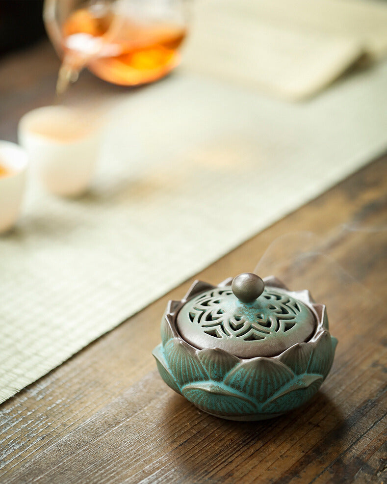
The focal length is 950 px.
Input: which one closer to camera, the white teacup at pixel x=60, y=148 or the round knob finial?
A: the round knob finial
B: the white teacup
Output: A
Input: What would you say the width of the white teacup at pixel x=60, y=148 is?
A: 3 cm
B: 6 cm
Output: B
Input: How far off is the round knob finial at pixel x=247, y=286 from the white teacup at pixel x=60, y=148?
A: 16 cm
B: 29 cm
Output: B
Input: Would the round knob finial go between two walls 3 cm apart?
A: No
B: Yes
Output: B
